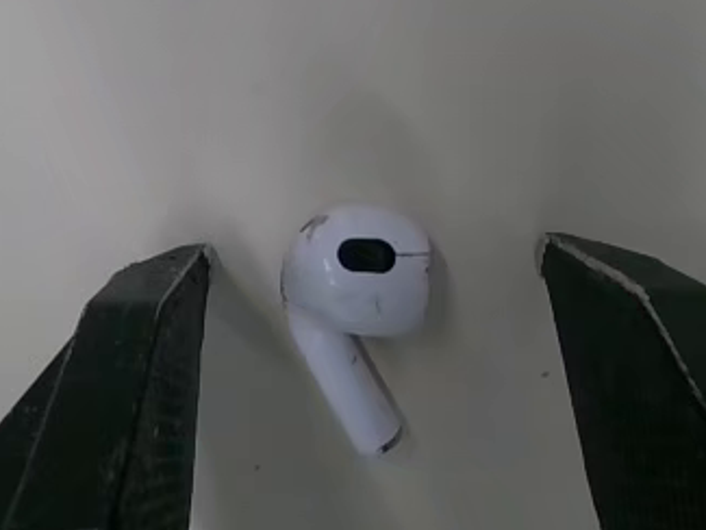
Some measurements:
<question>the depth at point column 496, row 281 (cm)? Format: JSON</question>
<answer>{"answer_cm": 10.3}</answer>
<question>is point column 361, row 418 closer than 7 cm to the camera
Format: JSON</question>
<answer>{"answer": false}</answer>
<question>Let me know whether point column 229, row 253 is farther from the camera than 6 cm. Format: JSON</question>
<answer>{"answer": true}</answer>
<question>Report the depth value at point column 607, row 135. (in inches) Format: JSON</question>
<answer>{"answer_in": 3.9}</answer>
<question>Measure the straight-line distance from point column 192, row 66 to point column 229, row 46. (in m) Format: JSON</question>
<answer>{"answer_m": 0.005}</answer>
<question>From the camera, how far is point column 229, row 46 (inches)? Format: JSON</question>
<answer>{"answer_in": 3.8}</answer>
